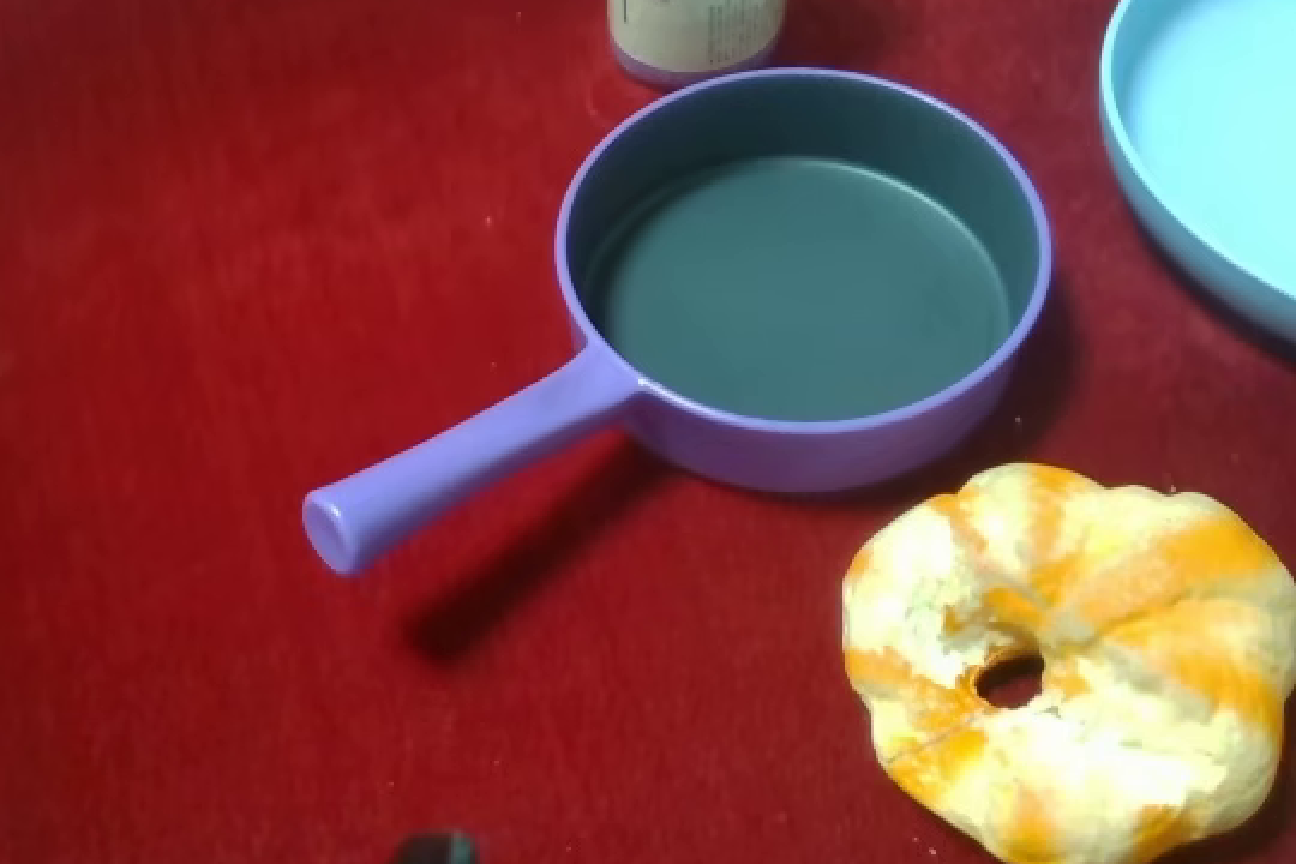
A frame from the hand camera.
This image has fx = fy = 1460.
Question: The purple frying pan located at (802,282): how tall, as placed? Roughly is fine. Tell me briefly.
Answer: Its top is 2 in up.

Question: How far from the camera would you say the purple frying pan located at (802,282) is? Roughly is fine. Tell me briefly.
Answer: About 18 in from the camera.

